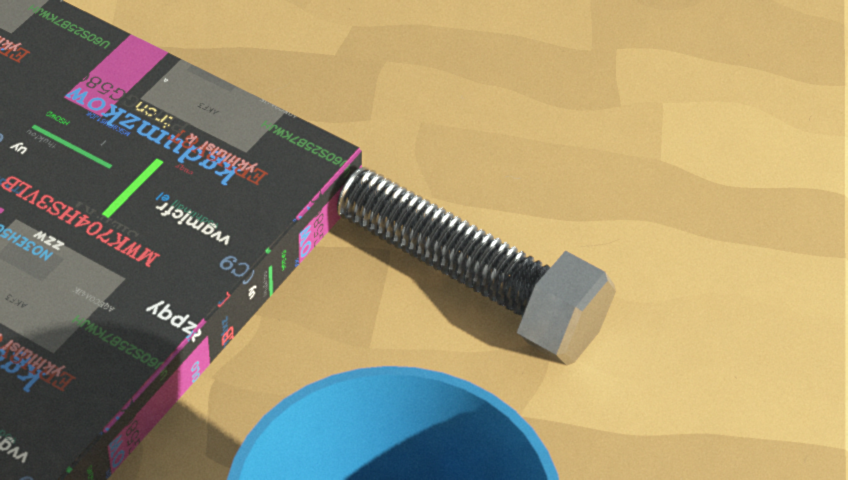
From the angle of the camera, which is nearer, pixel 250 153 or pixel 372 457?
pixel 372 457

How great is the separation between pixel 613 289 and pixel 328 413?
142 mm

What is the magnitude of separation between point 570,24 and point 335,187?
13.5 centimetres

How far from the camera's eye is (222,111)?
706 mm

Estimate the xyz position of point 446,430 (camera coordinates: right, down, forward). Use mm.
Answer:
(6, 53, 566)

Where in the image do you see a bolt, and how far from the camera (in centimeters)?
[486, 264], 66.7 centimeters

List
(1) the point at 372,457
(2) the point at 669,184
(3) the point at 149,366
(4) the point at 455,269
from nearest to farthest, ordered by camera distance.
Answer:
(1) the point at 372,457, (3) the point at 149,366, (4) the point at 455,269, (2) the point at 669,184

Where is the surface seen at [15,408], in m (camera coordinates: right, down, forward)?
(-0.125, 0.052, 0.622)

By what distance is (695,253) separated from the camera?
702mm

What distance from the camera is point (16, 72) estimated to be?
71.4 centimetres

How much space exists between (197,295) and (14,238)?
0.214 ft

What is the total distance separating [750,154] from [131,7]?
23.9 cm

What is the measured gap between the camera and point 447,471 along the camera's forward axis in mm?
576

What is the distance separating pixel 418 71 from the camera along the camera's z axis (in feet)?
2.477

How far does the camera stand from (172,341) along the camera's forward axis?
2.101 feet

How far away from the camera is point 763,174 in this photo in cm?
72.7

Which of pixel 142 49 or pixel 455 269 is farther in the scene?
pixel 142 49

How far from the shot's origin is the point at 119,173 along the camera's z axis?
0.685m
